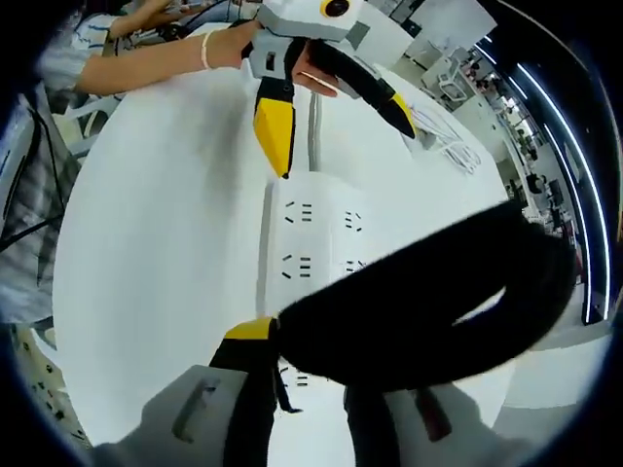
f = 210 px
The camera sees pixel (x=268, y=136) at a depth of 0.110 m.
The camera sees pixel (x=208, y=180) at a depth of 0.178 m.
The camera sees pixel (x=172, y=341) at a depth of 0.129 m.
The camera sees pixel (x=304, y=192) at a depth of 0.178 m.
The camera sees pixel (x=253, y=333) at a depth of 0.087 m.
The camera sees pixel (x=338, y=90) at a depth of 0.285 m.
